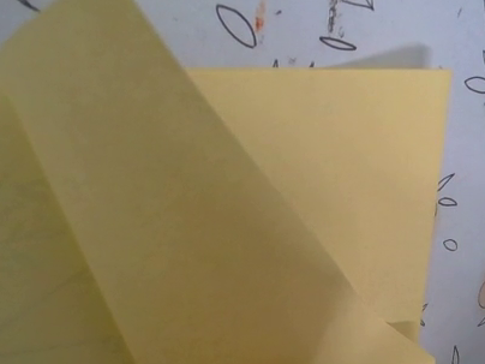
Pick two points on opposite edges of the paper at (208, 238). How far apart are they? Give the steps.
Real span ≈ 2.9 cm
Edge pixels: (113, 317), (272, 185)
Span in the image = √((272 - 113)² + (317 - 185)²) = 207 px
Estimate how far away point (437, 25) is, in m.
0.091
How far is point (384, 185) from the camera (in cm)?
8.9
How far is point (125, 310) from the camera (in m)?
0.066
